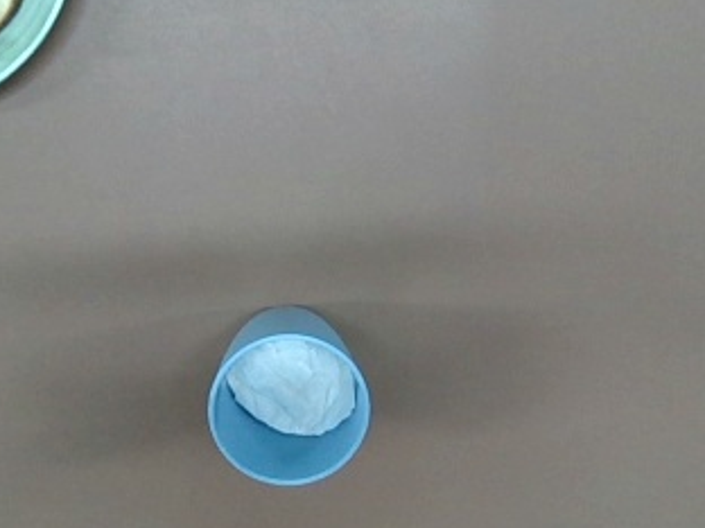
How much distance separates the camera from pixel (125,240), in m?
~0.510 metres.
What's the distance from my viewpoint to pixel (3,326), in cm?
~51.3 centimetres.
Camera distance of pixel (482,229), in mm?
~529 millimetres.
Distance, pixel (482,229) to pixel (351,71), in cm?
~12.2 centimetres.
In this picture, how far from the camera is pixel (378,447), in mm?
~551 millimetres.
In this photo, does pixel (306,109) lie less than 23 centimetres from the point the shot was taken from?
No.
